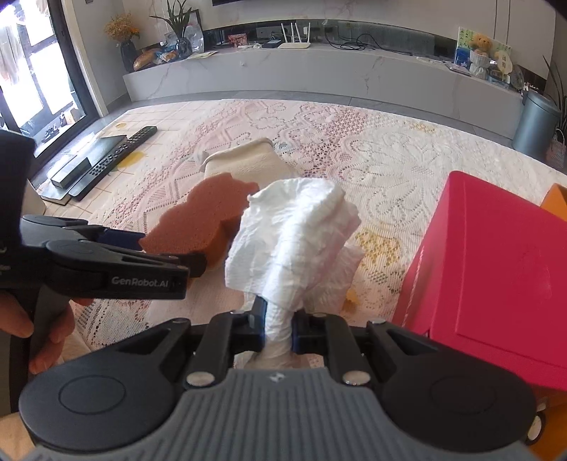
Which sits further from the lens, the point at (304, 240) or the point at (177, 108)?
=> The point at (177, 108).
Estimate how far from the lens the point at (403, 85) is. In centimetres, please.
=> Around 121.1 centimetres.
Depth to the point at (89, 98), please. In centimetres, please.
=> Around 176.4 centimetres.
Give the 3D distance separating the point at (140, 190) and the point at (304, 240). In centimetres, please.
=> Around 32.4 centimetres.
